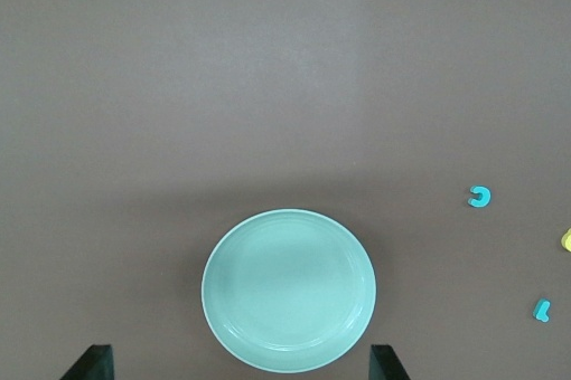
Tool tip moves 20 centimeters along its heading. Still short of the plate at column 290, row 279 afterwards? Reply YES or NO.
YES
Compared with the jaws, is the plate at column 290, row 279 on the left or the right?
right
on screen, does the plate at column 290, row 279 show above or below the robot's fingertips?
above
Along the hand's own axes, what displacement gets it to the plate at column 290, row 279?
right by 3.4 centimeters / down by 7.3 centimeters / forward by 34.1 centimeters
